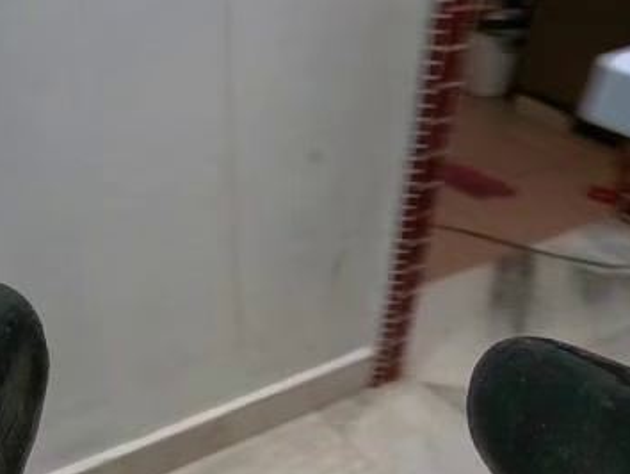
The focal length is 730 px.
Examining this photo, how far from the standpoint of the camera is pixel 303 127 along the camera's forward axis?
0.963m

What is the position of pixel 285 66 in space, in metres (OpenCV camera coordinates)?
(-0.039, -0.206, 0.913)

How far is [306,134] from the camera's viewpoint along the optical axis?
0.973 meters

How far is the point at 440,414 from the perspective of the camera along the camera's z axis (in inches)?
50.06

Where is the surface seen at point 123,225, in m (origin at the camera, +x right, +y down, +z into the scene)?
(-0.235, -0.013, 0.867)

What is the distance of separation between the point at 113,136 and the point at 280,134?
22.7 centimetres

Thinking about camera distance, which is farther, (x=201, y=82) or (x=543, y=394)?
(x=201, y=82)

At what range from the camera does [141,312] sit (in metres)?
0.937

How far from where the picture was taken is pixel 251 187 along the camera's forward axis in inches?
37.63

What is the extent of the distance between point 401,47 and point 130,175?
0.405 m

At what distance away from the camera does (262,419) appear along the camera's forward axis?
45.99 inches

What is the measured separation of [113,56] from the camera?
0.787m

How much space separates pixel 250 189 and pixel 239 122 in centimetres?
9.5

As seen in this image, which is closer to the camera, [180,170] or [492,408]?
[492,408]

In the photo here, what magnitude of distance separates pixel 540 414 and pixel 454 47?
982mm

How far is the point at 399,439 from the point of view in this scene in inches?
47.69

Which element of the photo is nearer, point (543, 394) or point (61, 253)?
point (543, 394)

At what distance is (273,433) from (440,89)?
59.9cm

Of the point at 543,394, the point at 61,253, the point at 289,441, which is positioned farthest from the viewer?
the point at 289,441

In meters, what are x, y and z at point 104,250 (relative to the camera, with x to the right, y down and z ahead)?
(-0.260, 0.017, 0.864)

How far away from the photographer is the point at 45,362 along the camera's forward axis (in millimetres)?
98

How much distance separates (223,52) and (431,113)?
1.098 feet

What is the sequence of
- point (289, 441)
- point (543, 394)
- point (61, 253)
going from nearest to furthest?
point (543, 394) < point (61, 253) < point (289, 441)
